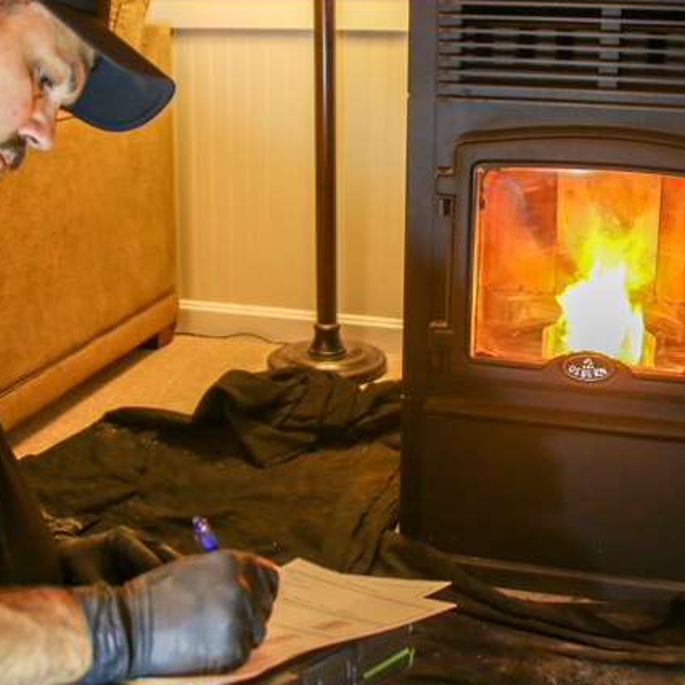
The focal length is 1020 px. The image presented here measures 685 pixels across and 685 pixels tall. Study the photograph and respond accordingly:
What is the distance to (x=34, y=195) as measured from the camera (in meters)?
2.21

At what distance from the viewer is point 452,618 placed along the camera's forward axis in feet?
5.52

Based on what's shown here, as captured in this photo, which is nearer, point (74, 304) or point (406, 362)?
point (406, 362)

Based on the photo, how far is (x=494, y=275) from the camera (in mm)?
1705

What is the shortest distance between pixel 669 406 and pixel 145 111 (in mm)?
993

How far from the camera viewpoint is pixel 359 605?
0.94 metres

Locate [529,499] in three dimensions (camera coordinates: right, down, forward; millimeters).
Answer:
(317, 266, 1763)

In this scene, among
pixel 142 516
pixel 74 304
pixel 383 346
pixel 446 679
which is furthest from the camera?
pixel 383 346

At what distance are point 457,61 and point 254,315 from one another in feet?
5.10

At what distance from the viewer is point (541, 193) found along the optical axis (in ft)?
5.43

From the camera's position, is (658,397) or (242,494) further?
(242,494)

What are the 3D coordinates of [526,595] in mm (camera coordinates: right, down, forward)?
(315, 434, 1788)

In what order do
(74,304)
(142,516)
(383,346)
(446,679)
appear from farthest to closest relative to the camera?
(383,346)
(74,304)
(142,516)
(446,679)

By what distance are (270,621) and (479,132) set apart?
0.93 m

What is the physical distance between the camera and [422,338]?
68.0 inches

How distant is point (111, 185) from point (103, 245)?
15 cm

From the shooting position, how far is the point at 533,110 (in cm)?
157

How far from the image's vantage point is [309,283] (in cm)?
294

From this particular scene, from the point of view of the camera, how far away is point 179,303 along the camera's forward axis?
3.07 meters

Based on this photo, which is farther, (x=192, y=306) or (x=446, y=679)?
(x=192, y=306)

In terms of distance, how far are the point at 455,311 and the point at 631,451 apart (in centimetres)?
36

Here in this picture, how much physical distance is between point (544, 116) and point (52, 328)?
1271 mm

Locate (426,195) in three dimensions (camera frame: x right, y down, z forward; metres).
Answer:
(0.14, -0.24, 1.65)
